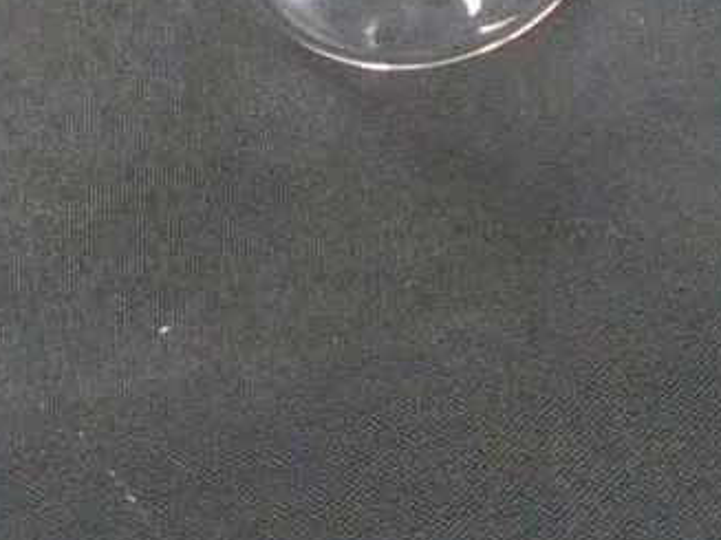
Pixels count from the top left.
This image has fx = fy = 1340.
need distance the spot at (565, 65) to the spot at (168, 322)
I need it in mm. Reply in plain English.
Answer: They're about 74 millimeters apart.
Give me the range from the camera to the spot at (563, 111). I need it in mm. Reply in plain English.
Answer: Looks like 209 millimeters.
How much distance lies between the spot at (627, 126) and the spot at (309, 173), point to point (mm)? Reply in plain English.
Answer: Estimated: 50 millimeters.
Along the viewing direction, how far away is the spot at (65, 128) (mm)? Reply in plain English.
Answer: That's 221 millimeters.
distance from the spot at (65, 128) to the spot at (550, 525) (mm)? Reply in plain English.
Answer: About 101 millimeters apart.
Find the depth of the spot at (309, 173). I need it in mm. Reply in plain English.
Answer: The camera is 211 millimeters from the spot at (309, 173).
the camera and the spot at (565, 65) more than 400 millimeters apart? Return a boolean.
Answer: false
